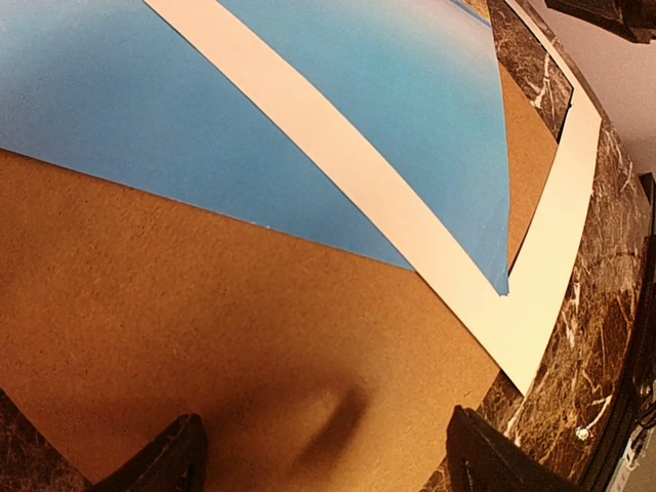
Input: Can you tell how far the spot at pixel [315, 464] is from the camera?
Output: 0.107 meters
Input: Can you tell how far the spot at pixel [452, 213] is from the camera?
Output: 0.149 meters
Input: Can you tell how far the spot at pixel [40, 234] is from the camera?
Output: 0.087 meters
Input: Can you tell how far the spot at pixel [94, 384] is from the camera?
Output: 0.087 meters
